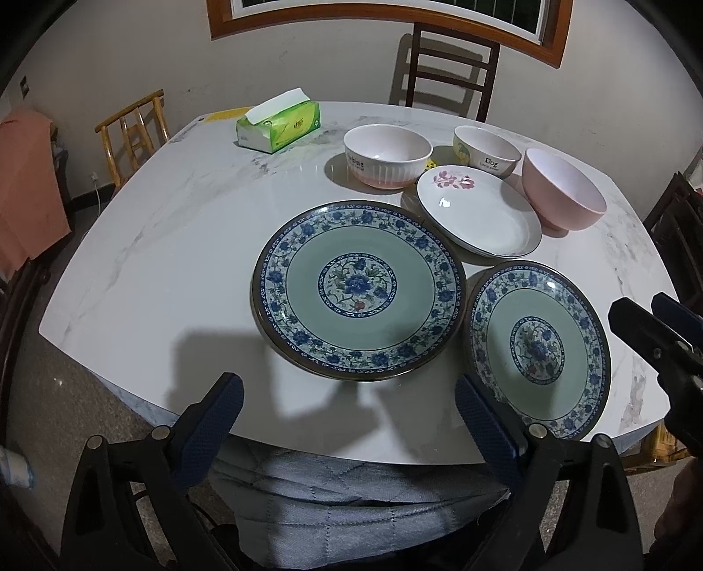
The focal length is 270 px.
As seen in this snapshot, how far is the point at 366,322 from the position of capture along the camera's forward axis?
0.769 ft

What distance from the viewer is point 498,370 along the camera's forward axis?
8.12 inches

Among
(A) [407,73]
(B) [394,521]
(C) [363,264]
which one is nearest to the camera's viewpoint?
(B) [394,521]

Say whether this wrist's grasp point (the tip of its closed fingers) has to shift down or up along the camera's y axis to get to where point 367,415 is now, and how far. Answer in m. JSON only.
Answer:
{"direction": "down", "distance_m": 0.057}

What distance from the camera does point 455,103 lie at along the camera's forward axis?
916 millimetres

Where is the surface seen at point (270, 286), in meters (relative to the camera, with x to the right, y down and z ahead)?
(-0.073, -0.011, 0.241)

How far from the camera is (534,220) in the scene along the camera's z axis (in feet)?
0.94

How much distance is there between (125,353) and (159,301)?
0.07 meters

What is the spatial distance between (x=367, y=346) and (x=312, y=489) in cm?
14.3

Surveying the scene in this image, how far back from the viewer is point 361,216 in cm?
28.9

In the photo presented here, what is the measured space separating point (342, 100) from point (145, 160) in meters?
1.10

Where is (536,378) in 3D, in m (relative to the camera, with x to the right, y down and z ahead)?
(0.175, 0.075, 0.202)

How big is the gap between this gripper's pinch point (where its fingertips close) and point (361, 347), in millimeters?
90

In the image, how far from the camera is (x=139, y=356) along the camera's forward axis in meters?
0.21

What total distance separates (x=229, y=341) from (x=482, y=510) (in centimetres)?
28.2

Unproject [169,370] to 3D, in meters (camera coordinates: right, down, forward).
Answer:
(-0.173, 0.069, 0.210)

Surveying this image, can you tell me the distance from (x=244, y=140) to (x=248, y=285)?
0.32 m

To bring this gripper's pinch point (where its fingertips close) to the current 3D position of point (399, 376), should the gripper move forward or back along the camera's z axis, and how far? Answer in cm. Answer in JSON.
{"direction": "forward", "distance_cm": 8.3}

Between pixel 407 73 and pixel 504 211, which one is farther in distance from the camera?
pixel 407 73

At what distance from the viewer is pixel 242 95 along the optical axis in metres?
0.92

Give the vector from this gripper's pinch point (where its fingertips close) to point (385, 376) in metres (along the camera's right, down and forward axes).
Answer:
(0.026, 0.023, 0.064)

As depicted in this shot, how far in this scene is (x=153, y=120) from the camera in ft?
2.90

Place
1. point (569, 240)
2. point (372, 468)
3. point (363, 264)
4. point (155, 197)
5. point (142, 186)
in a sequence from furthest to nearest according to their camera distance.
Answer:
1. point (142, 186)
2. point (155, 197)
3. point (569, 240)
4. point (363, 264)
5. point (372, 468)

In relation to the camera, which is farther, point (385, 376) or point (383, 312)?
point (383, 312)

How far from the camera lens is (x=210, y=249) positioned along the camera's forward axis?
28.6 centimetres

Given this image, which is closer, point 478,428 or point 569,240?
point 478,428

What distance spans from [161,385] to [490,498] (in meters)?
0.33
